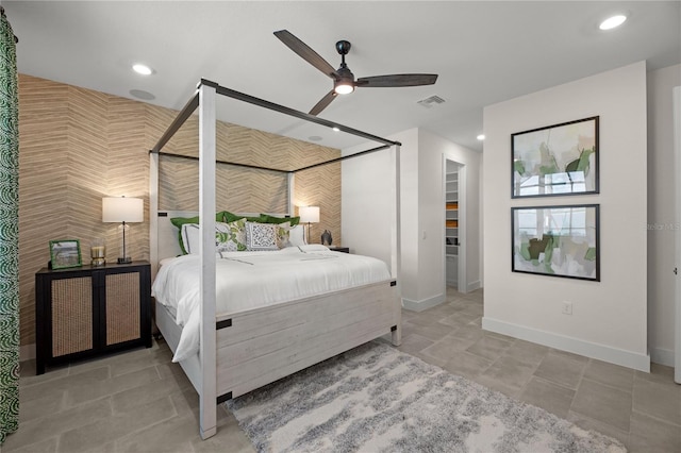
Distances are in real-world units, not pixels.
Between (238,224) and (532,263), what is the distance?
333 cm

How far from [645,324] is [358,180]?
3800 millimetres

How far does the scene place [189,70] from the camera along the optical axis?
2582mm

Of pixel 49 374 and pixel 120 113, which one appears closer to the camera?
pixel 49 374

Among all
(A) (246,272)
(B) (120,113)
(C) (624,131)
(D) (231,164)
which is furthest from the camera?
(D) (231,164)

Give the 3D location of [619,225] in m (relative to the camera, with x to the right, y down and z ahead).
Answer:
(2.49, 0.00, 2.56)

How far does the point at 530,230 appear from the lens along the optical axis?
305 cm

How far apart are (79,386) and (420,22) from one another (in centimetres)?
364

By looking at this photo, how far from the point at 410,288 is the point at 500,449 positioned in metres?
2.67

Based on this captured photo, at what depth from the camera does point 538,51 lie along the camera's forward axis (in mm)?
2312

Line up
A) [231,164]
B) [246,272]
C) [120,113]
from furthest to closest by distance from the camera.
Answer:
[231,164], [120,113], [246,272]

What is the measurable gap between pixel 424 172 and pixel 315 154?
1851 millimetres

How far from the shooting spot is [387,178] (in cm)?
452

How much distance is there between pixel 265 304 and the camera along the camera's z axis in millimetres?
1929

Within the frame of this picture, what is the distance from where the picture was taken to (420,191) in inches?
163

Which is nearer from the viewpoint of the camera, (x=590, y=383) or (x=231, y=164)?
(x=590, y=383)

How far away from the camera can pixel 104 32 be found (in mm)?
2070

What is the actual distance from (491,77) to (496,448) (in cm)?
292

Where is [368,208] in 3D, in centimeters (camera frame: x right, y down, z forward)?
(47, -30, 482)

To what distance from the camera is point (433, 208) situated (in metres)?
4.42

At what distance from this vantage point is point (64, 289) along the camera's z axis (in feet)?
8.00

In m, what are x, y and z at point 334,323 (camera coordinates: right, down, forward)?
(-0.05, 0.79, 2.32)

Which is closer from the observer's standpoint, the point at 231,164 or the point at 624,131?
the point at 624,131
